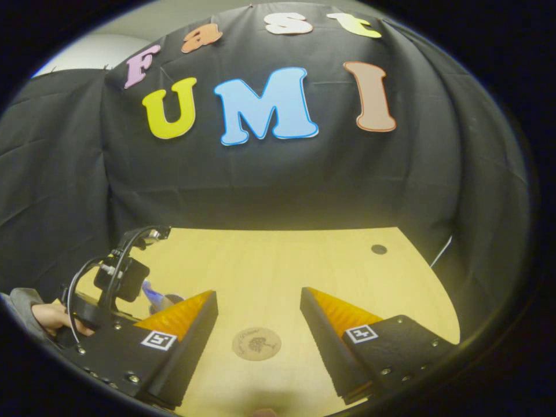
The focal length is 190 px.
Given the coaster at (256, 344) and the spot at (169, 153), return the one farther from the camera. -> spot at (169, 153)
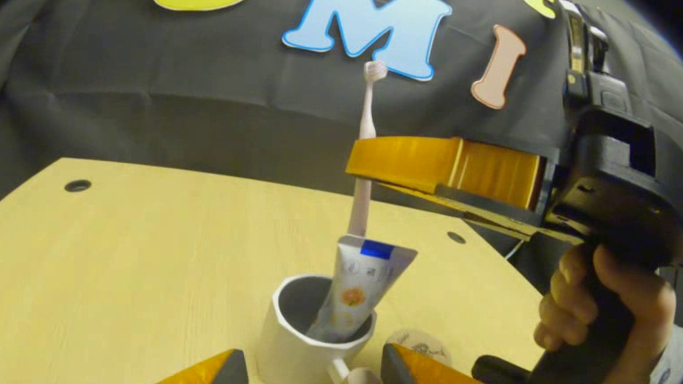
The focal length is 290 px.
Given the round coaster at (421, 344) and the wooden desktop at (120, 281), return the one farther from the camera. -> round coaster
